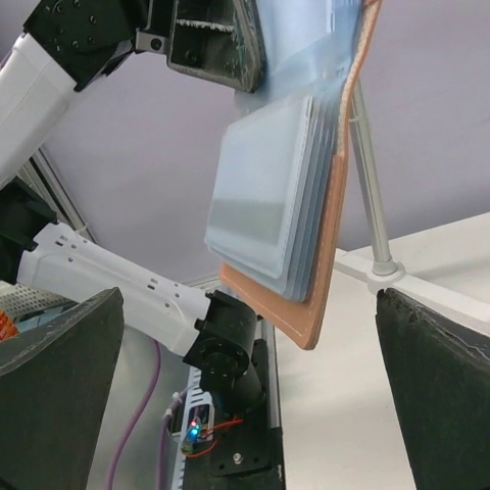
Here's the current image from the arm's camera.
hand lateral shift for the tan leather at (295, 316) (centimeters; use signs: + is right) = 1.5
